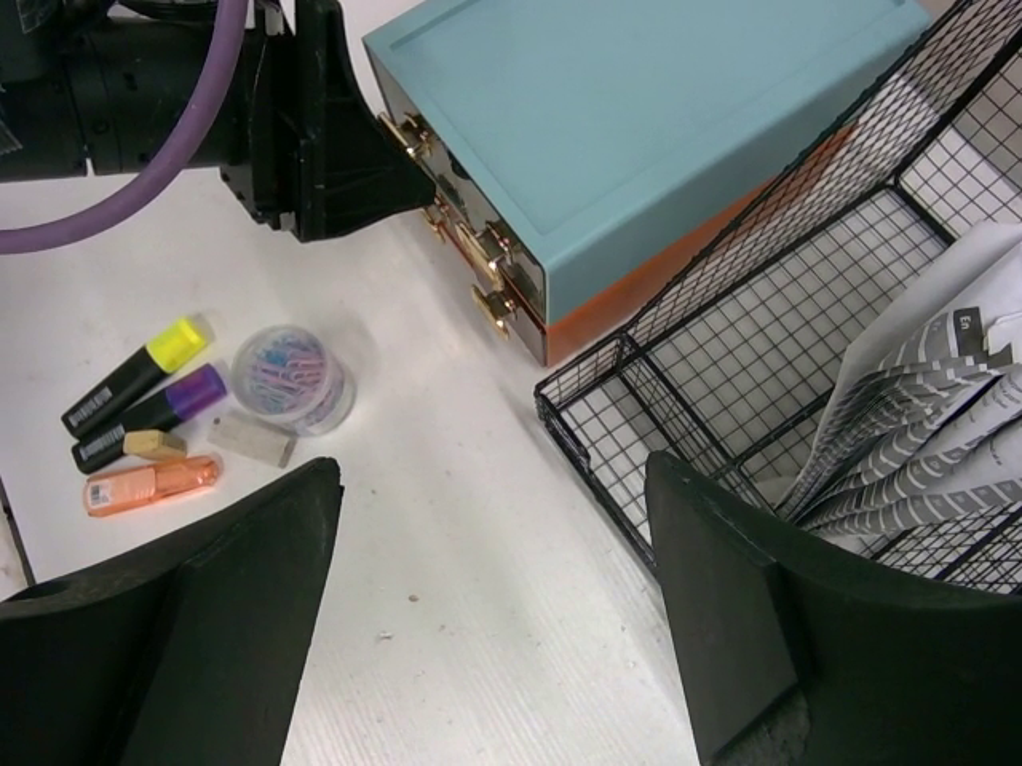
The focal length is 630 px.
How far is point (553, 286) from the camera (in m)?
0.292
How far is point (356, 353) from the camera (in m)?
0.428
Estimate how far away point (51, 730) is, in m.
0.060
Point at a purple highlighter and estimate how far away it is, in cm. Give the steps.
Pixel: (200, 390)
Opposite edges: (75, 460), (221, 378)
Span in pixels = sqrt((221 - 75)^2 + (460 - 378)^2) = 167 px
Real span ≈ 10.7 cm
Distance from the camera = focal length * real span / span in pixels = 630 * 10.7 / 167 = 40.4 cm
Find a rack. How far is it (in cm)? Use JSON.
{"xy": [719, 375], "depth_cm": 40.7}
